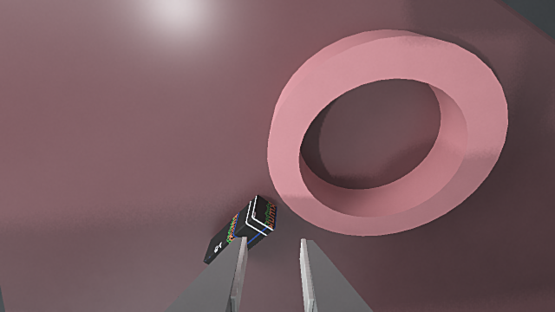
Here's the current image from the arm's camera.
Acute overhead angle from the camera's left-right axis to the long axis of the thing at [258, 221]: 51 degrees
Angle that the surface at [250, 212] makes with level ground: 89 degrees
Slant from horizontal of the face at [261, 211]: 90 degrees
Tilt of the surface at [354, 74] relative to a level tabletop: 0 degrees
